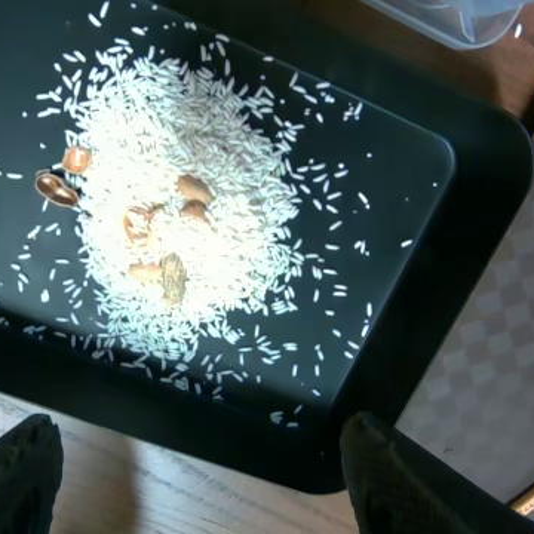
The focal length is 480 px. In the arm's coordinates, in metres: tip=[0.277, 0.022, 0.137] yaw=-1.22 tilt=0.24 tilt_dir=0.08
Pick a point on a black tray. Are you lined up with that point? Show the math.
Black tray: pixel (453, 162)
Spot straight below the gripper: (177, 272)
Error right in the image ≈ 0.130 m
Error up in the image ≈ 0.053 m
Image right, in the arm's axes = (cos(yaw), sin(yaw)) = (cos(-1.22), sin(-1.22)) = (0.344, -0.939)
Image up, in the arm's axes = (-sin(yaw), cos(yaw)) = (0.939, 0.344)
Move = error right × image right + error up × image up = 0.130 × (0.344, -0.939) + 0.053 × (0.939, 0.344) = (0.094, -0.104) m
Goal = tip + move = (0.277, 0.022) + (0.094, -0.104) = (0.371, -0.082) m
Distance to move = √(0.094² + (-0.104)²) = 0.140 m
Lined up (within 0.02 m)? 0.140 ≥ 0.02, so no
